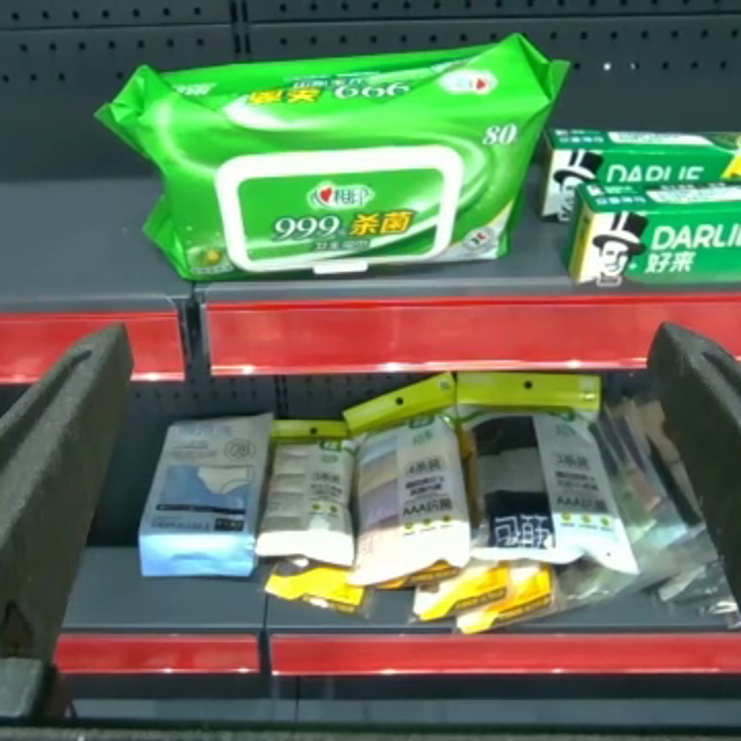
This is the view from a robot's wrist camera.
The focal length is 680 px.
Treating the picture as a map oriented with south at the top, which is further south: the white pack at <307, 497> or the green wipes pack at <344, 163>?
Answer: the green wipes pack
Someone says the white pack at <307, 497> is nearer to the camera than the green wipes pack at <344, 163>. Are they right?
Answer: no
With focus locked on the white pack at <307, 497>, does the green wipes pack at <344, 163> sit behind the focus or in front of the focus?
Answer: in front of the focus
